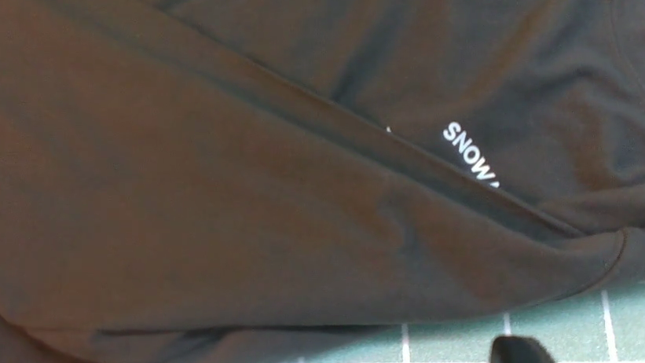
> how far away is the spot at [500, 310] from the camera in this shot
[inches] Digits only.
12.7
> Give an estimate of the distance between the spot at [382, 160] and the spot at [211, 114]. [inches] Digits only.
3.4
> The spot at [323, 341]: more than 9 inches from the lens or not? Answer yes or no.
Yes.
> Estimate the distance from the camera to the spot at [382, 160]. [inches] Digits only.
13.6
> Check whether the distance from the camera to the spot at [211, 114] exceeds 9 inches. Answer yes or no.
Yes.
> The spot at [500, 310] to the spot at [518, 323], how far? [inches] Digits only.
0.5
